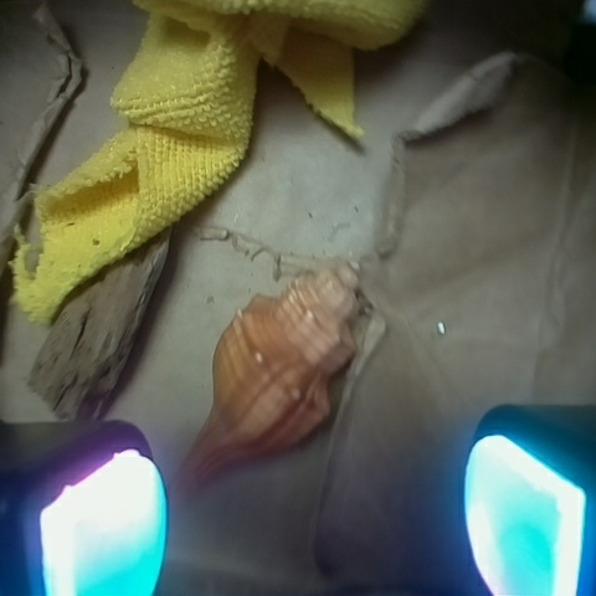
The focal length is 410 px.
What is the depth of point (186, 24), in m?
0.093
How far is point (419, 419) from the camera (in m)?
0.112
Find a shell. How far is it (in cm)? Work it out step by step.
Pixel: (279, 350)
Endpoints: (213, 356), (330, 406)
Apparent span = √((330 - 213)² + (406 - 356)²) = 127 px
Real span ≈ 3.0 cm
Depth = focal length · real span / apparent span = 410 · 3.0 / 127 = 9.7 cm
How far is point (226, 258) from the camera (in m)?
0.116
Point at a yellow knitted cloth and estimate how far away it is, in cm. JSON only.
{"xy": [183, 96], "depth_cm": 9.5}
